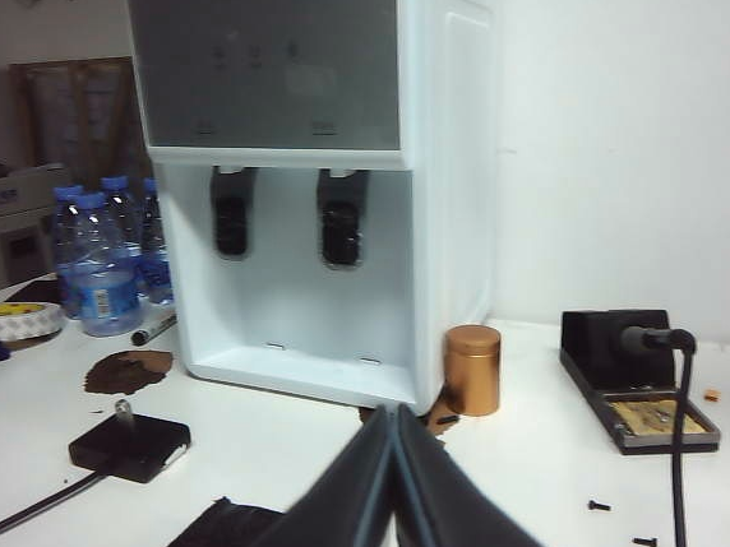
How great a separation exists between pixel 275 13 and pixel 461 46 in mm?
147

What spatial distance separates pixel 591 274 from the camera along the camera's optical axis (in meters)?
0.621

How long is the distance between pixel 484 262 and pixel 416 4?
296mm

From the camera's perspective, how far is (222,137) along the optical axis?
45.2 cm

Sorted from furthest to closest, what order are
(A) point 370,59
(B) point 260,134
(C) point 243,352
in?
(C) point 243,352, (B) point 260,134, (A) point 370,59

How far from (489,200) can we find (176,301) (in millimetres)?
326

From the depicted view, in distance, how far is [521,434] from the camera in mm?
458

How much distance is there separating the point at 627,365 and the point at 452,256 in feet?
0.570

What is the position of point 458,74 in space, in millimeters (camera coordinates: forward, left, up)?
(455, -74, 157)

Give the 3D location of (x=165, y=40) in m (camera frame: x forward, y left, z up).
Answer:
(0.448, 0.152, 0.179)

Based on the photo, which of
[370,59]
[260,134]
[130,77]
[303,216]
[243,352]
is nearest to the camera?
[370,59]

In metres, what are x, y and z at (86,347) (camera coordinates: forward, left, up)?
(0.651, 0.306, -0.081)

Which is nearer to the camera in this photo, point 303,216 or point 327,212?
point 327,212

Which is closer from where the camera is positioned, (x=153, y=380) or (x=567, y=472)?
(x=567, y=472)

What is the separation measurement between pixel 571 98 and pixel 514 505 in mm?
398

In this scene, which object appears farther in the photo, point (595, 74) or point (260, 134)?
point (595, 74)

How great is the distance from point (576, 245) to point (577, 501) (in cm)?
30.7

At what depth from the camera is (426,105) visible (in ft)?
1.302

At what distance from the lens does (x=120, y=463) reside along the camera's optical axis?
1.365 feet

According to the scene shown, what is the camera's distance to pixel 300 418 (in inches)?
19.12

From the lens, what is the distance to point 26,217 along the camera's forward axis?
179.3cm

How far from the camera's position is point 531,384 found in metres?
0.527

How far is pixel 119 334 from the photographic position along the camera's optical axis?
68.1cm
